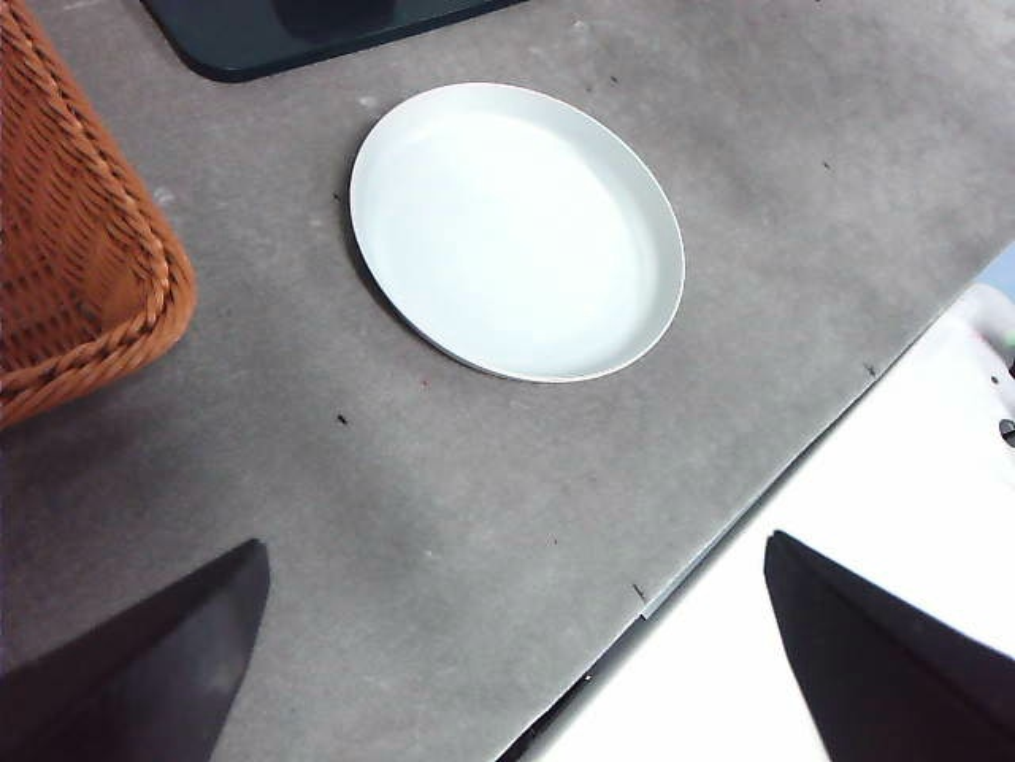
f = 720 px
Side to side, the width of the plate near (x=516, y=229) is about 18.7cm.
